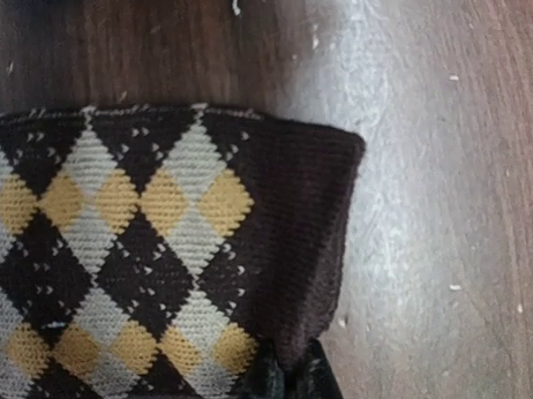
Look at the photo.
left or right from the jaws to the dark brown argyle sock at pixel (103, 238) = left
required vertical gripper shift to the dark brown argyle sock at pixel (103, 238), wrist frame = 3.3 cm up
